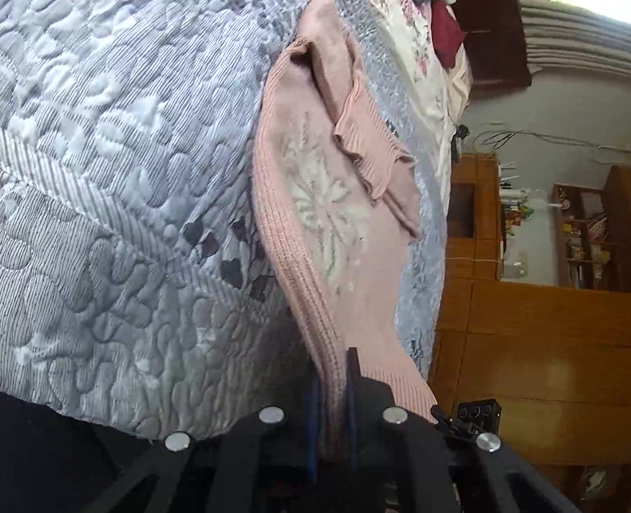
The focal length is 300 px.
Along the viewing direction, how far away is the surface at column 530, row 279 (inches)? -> Its depth is about 84.1 inches.
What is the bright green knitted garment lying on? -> A quilted bedspread, but the garment is pink.
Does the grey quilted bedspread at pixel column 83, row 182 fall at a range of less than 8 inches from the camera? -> Yes
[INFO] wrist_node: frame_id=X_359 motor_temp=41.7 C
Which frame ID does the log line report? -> The log line reports frame ID X_359.
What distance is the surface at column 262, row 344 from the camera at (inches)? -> Roughly 10.0 inches.
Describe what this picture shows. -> A black gripper is at a pink knitted garment lying on a quilted bed, with wooden furniture and shelves in the background of a room seen sideways.
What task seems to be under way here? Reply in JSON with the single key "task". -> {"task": "folding or handling a piece of clothing on a bed"}
